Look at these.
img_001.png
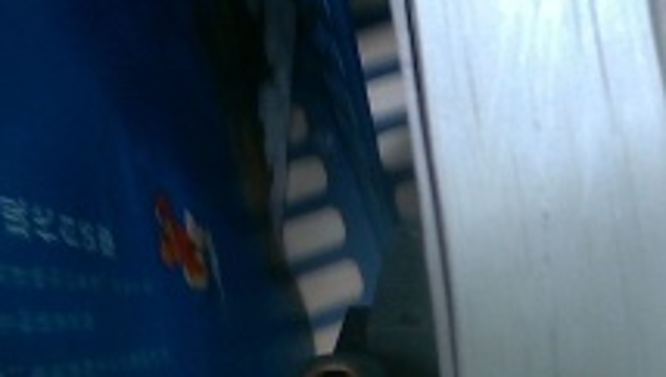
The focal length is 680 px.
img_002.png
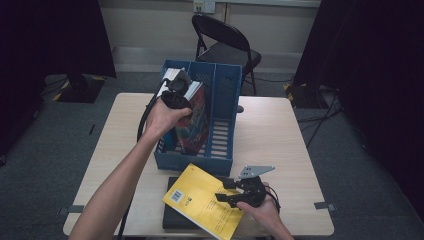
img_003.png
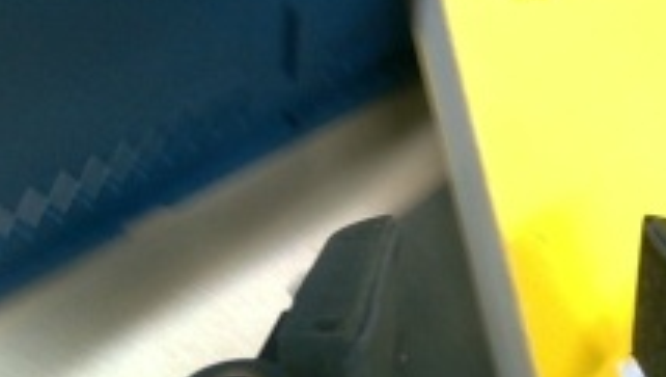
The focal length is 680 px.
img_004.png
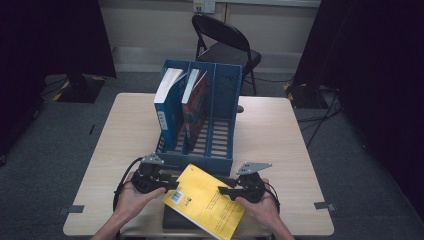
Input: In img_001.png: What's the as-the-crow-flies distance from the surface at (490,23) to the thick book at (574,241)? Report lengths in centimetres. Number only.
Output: 2
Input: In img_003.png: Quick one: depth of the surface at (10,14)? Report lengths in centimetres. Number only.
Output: 10
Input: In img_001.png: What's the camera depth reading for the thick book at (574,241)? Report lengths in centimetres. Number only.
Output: 6
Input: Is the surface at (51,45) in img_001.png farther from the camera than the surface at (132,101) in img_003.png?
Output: no
